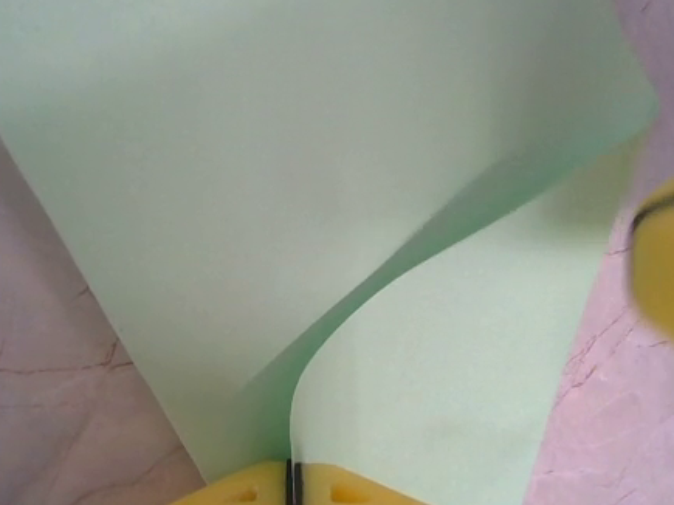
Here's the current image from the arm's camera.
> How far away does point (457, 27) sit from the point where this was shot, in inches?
3.9 inches or so.
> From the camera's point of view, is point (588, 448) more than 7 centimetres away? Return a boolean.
true
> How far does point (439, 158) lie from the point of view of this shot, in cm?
Roughly 10.0 centimetres from the viewpoint.
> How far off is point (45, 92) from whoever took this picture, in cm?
The depth is 6.9 centimetres.
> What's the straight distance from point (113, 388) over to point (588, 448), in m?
Estimated: 0.100 metres.
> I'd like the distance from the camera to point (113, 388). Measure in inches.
3.1 inches, roughly.
